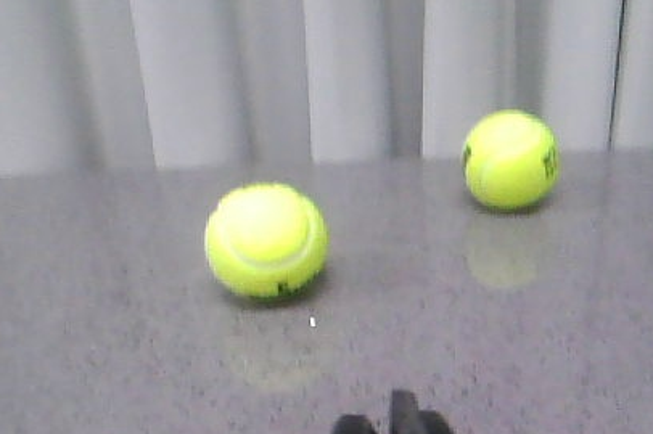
Jaw opening for the ball near [510, 153]?
7 centimeters
Need depth of the ball near [510, 153] from the camera.
54 centimeters
